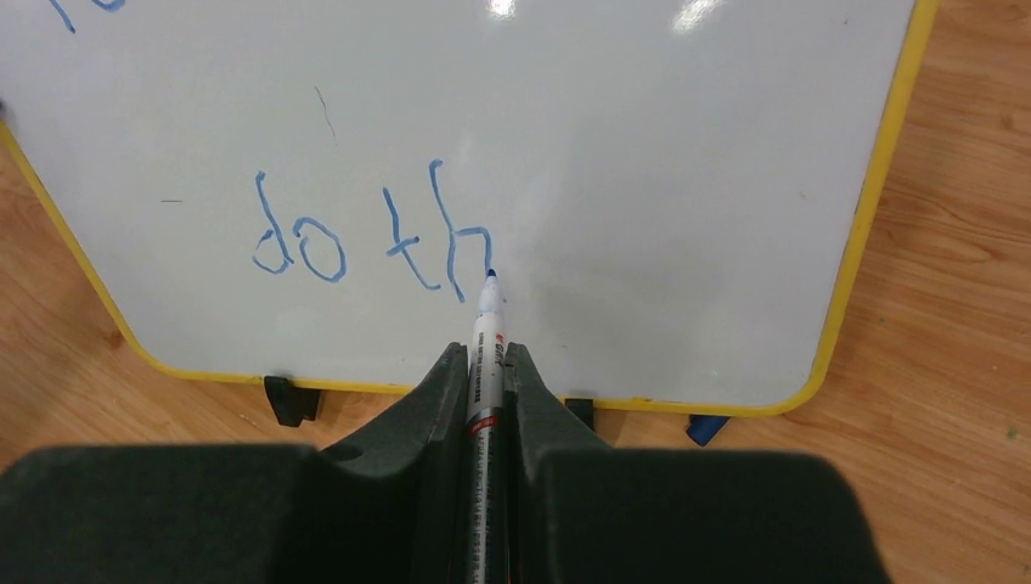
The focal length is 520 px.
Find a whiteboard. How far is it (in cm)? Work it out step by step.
Location: (298, 155)
Opposite edges: (54, 206), (856, 206)
Size in the image = 856 − 54 = 802 px
Real size ≈ 33.3 cm
Depth = focal length × real size / size in the image = 520 × 33.3 / 802 = 21.6 cm
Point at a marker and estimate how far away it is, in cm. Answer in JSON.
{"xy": [484, 552], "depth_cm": 8.3}
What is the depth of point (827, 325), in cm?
19.8
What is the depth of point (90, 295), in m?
0.38
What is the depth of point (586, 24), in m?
0.16
